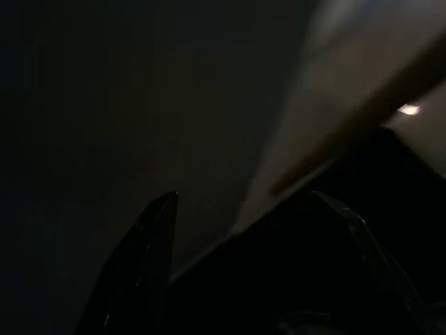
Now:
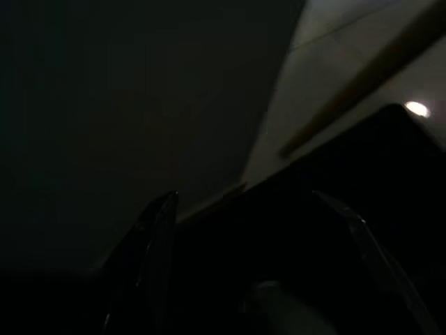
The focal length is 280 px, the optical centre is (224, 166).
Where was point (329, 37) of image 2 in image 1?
[310, 61]
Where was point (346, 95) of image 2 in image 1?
[331, 142]
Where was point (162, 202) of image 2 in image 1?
on the gripper
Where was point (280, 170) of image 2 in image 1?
[270, 210]
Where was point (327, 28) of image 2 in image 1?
[308, 52]
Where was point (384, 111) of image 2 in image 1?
[372, 136]
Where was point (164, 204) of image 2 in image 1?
on the gripper
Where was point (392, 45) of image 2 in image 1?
[374, 97]
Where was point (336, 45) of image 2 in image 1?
[317, 69]
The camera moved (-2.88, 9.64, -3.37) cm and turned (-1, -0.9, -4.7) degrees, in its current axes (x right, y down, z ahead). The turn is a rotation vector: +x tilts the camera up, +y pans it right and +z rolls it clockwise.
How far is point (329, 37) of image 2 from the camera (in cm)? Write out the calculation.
Same point in image 1: (310, 61)
Lens distortion: small
With the camera's turn undone = (310, 61) rotated by (1, 0.9, 4.7) degrees = (324, 63)
Shift in y = 63 - 37 = 26 px
Pixels from centre = 63 - 166 = -103 px
Depth = (focal length * move down - pixels from centre * move ahead) / shift = (280 * 9.64 - (-103) * (-3.37)) / 26 = (2699.2 - 347.11) / 26 = 2352.09 / 26 = 90.5 cm
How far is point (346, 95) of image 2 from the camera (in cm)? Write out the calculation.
Same point in image 1: (331, 142)
Lens distortion: small
With the camera's turn undone = (331, 142) rotated by (1, 0.9, 4.7) degrees = (338, 146)
Shift in y = 146 - 95 = 51 px
Pixels from centre = 146 - 166 = -20 px
Depth = (focal length * move down - pixels from centre * move ahead) / shift = (280 * 9.64 - (-20) * (-3.37)) / 51 = (2699.2 - 67.4) / 51 = 2631.8 / 51 = 51.6 cm
